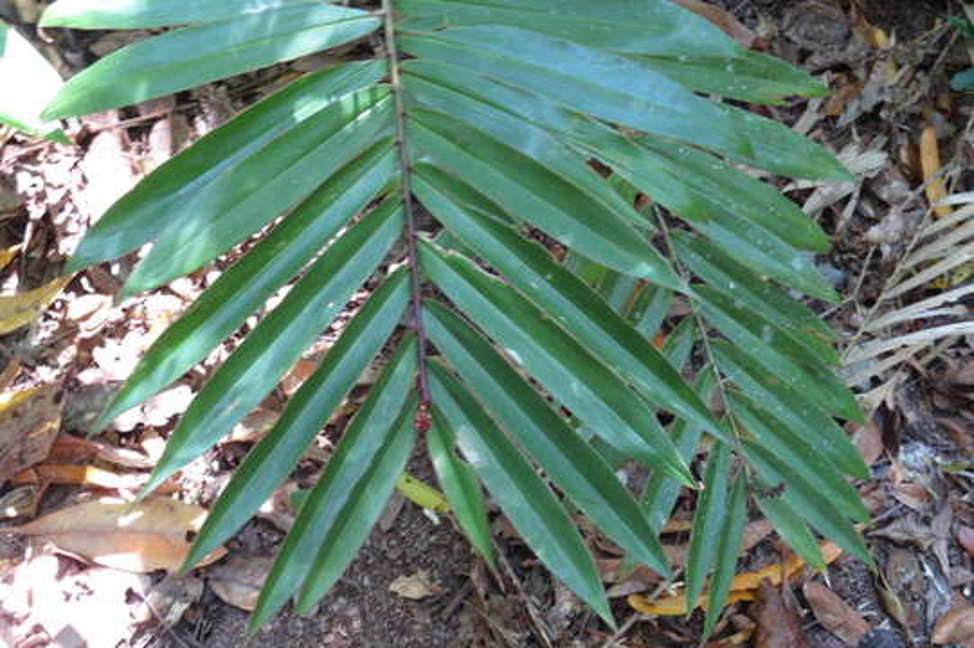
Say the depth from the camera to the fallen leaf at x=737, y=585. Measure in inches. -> 42.2 inches
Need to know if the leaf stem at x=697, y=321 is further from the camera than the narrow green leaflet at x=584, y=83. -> yes
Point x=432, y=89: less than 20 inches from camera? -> no
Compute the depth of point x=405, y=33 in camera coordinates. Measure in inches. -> 32.6 inches
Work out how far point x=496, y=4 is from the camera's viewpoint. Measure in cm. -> 82.6 centimeters
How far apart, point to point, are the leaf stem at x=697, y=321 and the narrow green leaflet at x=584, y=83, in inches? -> 9.4 inches
